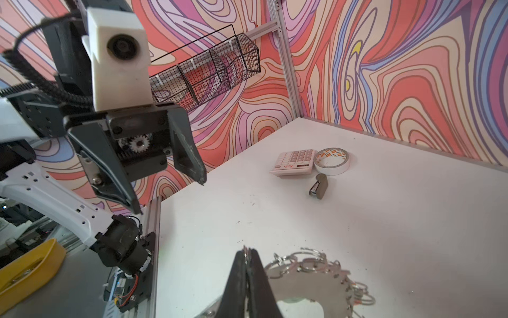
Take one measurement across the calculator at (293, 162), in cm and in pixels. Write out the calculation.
Actual size ≈ 11.4 cm
Edge pixels: (275, 163), (313, 161)
Size in pixels = √((313 - 275)² + (163 - 161)²) = 38 px
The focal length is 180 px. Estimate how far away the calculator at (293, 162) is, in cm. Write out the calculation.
Depth = focal length × actual size / size in pixels = 180 × 11.4 / 38 = 54.0 cm
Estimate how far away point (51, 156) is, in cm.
58.6
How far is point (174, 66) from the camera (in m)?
0.60
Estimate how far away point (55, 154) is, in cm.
58.8
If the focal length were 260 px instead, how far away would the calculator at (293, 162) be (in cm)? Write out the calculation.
Depth = focal length × actual size / size in pixels = 260 × 11.4 / 38 = 78.0 cm
